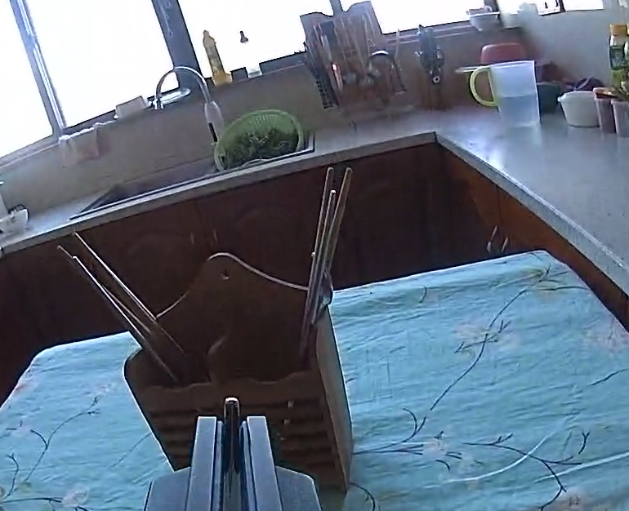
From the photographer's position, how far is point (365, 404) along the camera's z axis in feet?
1.498

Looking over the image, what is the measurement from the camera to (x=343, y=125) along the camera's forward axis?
5.653 feet

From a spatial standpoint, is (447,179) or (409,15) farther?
(409,15)

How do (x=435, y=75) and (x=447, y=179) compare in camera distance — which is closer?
(x=447, y=179)

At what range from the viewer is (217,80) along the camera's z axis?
1796mm

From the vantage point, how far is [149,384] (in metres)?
0.355

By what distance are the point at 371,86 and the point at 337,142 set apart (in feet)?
1.059

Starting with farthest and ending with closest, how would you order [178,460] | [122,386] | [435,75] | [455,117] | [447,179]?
[435,75] → [455,117] → [447,179] → [122,386] → [178,460]

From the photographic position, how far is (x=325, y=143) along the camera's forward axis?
151.3 centimetres

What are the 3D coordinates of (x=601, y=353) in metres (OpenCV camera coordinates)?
(0.287, 0.087, 0.432)

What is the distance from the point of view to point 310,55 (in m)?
1.615

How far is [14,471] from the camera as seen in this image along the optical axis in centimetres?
44.4

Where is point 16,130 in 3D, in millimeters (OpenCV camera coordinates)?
(-1367, -627, 2018)

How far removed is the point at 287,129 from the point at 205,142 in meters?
0.404

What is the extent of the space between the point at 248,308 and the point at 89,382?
35.2 centimetres

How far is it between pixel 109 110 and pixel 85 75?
0.204 metres

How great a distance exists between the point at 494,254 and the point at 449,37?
42.34 inches

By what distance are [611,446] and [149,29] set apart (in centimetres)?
212.6

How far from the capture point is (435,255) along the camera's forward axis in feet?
4.812

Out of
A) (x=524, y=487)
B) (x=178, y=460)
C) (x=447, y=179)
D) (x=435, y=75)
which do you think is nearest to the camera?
(x=524, y=487)

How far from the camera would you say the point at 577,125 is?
1.068m

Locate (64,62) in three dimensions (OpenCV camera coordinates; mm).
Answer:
(-1072, -897, 1937)

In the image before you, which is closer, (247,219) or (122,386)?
(122,386)
